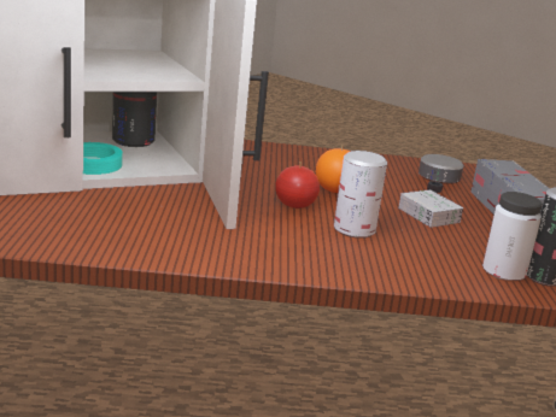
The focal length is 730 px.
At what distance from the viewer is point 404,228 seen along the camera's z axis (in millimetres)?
1168

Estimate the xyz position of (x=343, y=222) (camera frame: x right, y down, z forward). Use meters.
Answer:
(0.100, 0.021, 1.108)

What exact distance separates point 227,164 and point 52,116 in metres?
0.275

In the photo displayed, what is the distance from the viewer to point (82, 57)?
42.82 inches

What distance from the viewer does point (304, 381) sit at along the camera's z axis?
178.9 centimetres

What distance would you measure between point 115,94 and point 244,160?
0.878ft

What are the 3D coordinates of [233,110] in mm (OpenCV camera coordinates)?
(-64, -140, 1038)

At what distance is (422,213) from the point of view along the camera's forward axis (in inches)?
47.05

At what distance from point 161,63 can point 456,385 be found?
43.60 inches

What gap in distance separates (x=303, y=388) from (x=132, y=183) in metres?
0.786

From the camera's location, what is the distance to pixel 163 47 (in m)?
1.393

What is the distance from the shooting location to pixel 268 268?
3.243 ft

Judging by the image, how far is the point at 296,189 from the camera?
1.161 meters

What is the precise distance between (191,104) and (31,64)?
29.2 cm

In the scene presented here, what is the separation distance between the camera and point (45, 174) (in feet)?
3.717

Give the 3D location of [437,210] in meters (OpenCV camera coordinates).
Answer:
(0.260, 0.003, 1.180)

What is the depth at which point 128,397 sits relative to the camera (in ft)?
5.479
